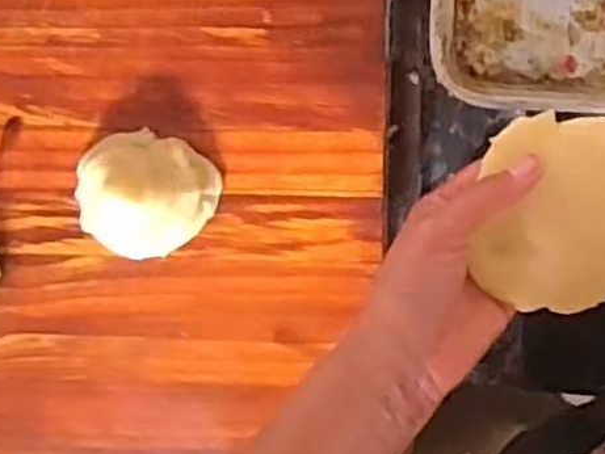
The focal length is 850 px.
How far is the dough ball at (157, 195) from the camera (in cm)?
53.0
